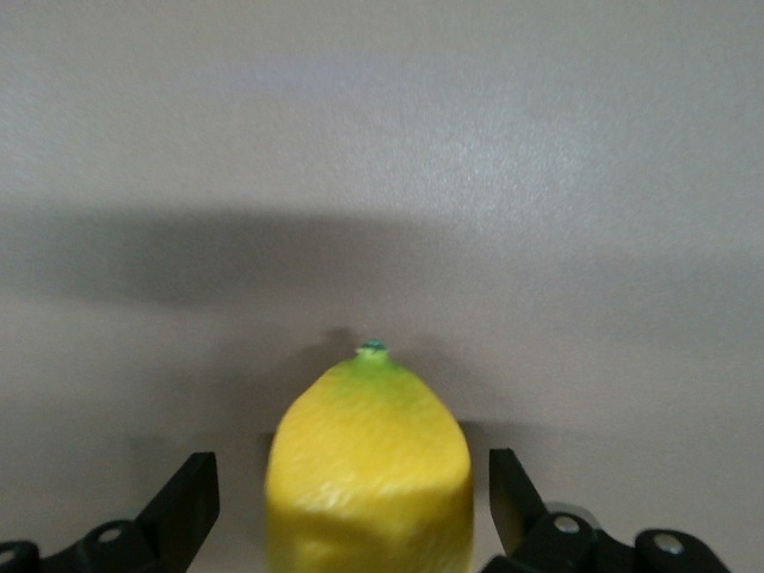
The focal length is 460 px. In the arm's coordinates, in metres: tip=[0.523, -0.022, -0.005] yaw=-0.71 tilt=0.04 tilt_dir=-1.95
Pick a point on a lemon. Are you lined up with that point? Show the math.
Lemon: pixel (369, 476)
Going straight down, the gripper lands at: (354, 456)
Offset right in the image ≈ 0.006 m
Offset up in the image ≈ 0.024 m (measured in the arm's xy plane; from this camera angle, the point appears below the landing spot)
Image right, in the arm's axes = (cos(yaw), sin(yaw)) = (cos(-0.71), sin(-0.71)) = (0.758, -0.652)
Image up, in the arm's axes = (-sin(yaw), cos(yaw)) = (0.652, 0.758)
Move = offset right × image right + offset up × image up = 0.006 × (0.758, -0.652) + 0.024 × (0.652, 0.758) = (0.020, 0.014) m
Target = tip + move = (0.523, -0.022) + (0.020, 0.014) = (0.543, -0.008) m
Length of the move = √(0.020² + 0.014²) = 0.024 m
Lined up (within 0.02 m)? 0.024 ≥ 0.02, so no
